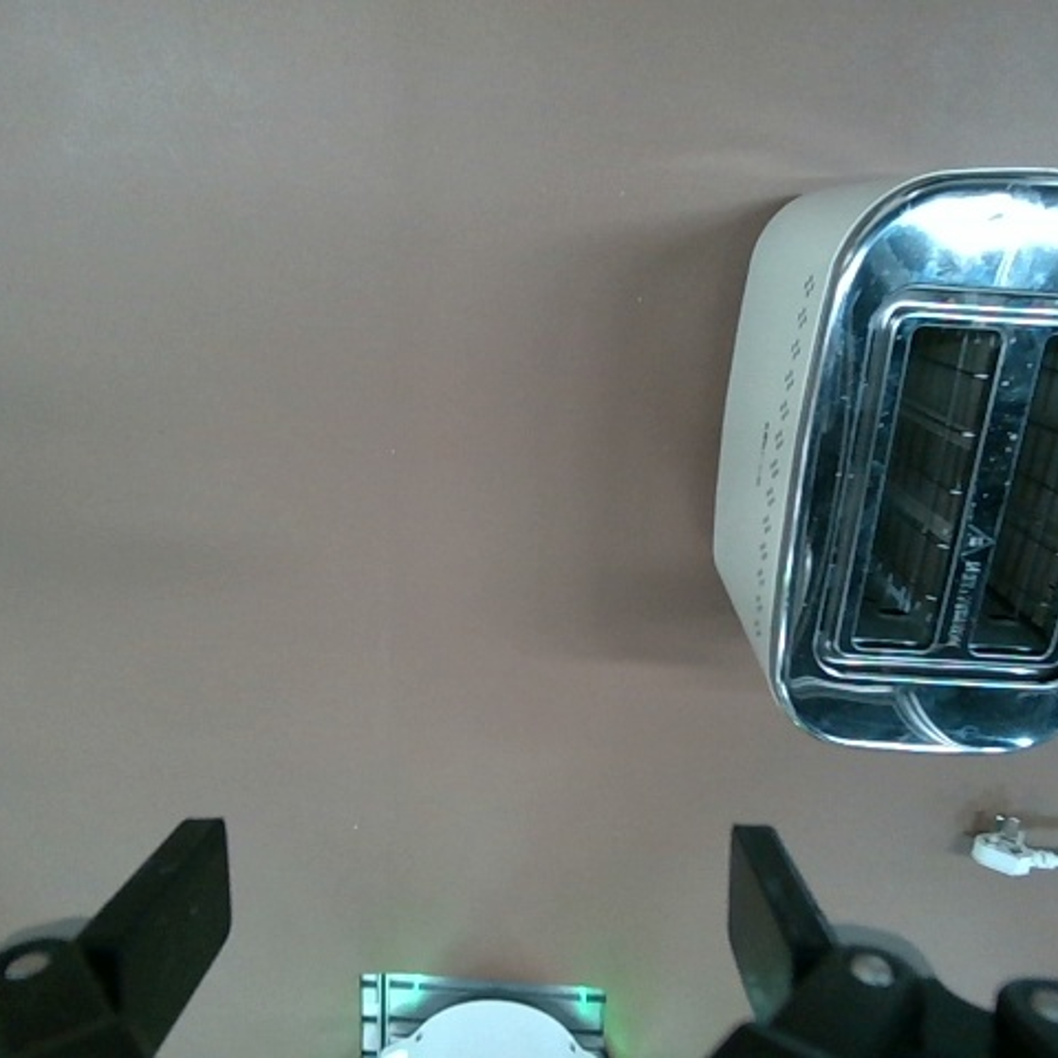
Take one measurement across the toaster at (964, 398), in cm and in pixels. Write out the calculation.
True span ≈ 24.1 cm
Endpoints: (906, 749), (1002, 170)
Span in pixels = √((1002 − 906)² + (749 − 170)²) = 587 px
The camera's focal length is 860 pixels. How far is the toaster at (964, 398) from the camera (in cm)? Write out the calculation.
Distance from the camera = focal length × true span / span in pixels = 860 × 24.1 / 587 = 35.3 cm
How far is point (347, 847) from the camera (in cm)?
63.1
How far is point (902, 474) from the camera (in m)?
0.391
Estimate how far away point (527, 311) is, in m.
0.498
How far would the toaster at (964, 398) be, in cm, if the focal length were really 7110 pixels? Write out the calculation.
Distance from the camera = focal length × true span / span in pixels = 7110 × 24.1 / 587 = 291.9 cm
